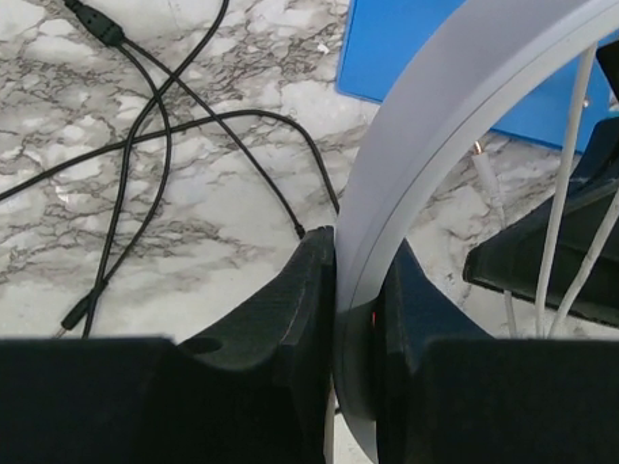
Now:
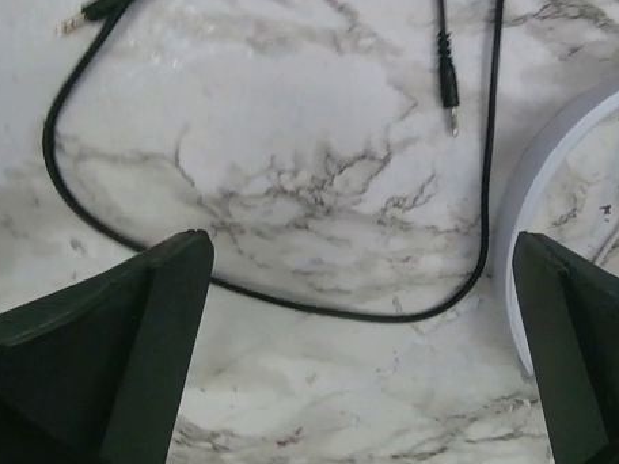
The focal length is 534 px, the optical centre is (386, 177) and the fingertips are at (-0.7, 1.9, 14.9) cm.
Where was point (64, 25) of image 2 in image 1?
[53, 337]
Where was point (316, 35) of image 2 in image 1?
[218, 264]
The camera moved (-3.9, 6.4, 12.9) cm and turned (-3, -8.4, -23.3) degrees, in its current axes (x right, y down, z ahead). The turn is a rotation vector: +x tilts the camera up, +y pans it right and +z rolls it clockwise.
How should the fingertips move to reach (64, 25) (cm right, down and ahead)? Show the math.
Same point in image 1: (53, 337)
Lens distortion: small
With the camera's turn undone = (53, 337) rotated by (3, 8.4, 23.3) degrees = (127, 180)
Disparity in y = 180 - 25 = 155 px
Pixels from centre = 180 - 177 = 3 px
Depth = (focal length * move down - pixels from centre * move ahead) / disparity = (534 * 6.4 - 3 * 12.9) / 155 = (3417.6 - 38.7) / 155 = 3378.9 / 155 = 21.8 cm
Right of the camera: about -13.3 cm
Down from the camera: about -6.3 cm
From the fingertips = (right, down, depth) - fingertips = (-13.3, -6.3, 21.8) - (-0.7, 1.9, 14.9) = (-12.6, -8.2, 6.9) cm
Would closing now pinch that exact spot? no
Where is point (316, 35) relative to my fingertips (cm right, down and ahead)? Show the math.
Same point in image 1: (218, 264)
Lens distortion: small
With the camera's turn undone = (218, 264) rotated by (3, 8.4, 23.3) degrees = (285, 179)
Disparity in y = 179 - 35 = 144 px
Pixels from centre = 179 - 177 = 2 px
Depth = (focal length * move down - pixels from centre * move ahead) / disparity = (534 * 6.4 - 2 * 12.9) / 144 = (3417.6 - 25.8) / 144 = 3391.8 / 144 = 23.6 cm
Right of the camera = (x - centre x) * depth / focal length = (316 - 386) * 23.6 / 534 = -3.1 cm
Down from the camera = (y - centre y) * depth / focal length = (35 - 177) * 23.6 / 534 = -6.3 cm
From the fingertips = (right, down, depth) - fingertips = (-3.1, -6.3, 23.6) - (-0.7, 1.9, 14.9) = (-2.4, -8.2, 8.7) cm
Would closing now pinch that exact spot? no
